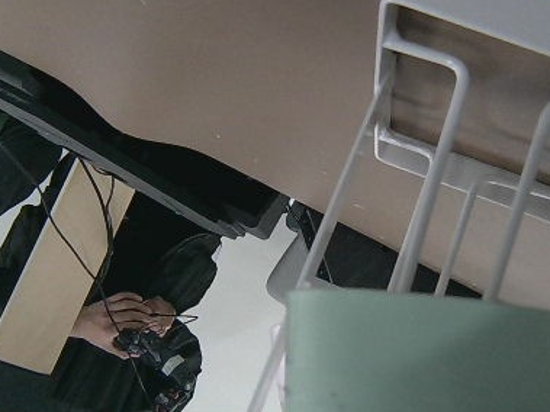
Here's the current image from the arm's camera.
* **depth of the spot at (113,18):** 30.3 cm
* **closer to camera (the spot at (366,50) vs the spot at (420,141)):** the spot at (366,50)
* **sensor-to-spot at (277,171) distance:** 45.8 cm
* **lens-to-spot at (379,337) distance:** 12.3 cm
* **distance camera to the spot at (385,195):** 40.2 cm
